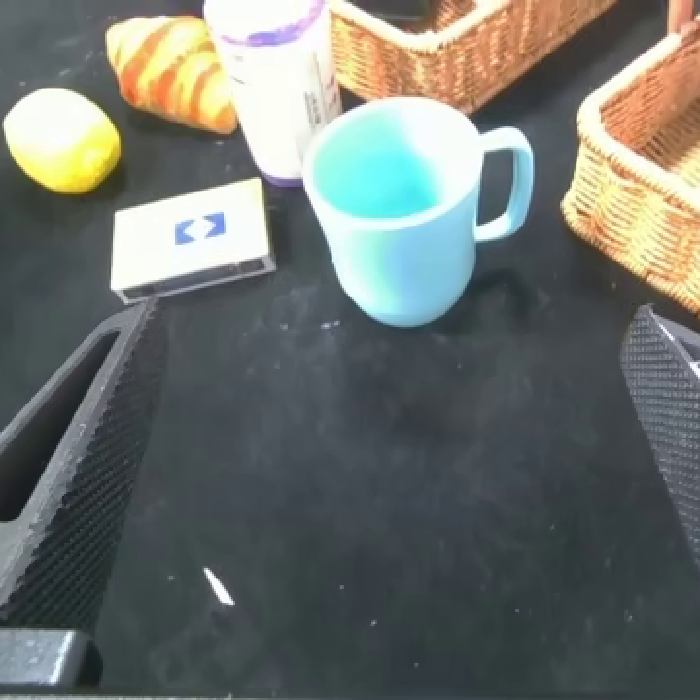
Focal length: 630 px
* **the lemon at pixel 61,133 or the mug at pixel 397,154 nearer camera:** The mug.
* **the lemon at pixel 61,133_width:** 0.071 m.
